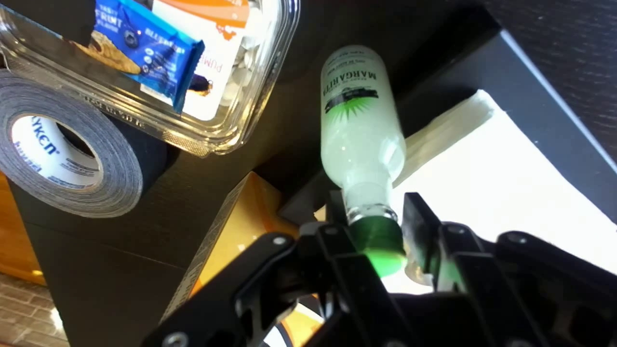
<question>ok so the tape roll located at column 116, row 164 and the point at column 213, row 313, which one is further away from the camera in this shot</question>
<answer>tape roll located at column 116, row 164</answer>
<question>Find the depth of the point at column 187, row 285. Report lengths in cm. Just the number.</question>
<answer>23</answer>
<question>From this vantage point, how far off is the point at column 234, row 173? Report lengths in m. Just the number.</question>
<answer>0.35</answer>
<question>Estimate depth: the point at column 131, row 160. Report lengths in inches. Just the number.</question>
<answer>11</answer>
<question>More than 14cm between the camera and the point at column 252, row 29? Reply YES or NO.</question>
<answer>YES.</answer>
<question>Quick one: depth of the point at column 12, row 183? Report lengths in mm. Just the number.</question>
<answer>406</answer>
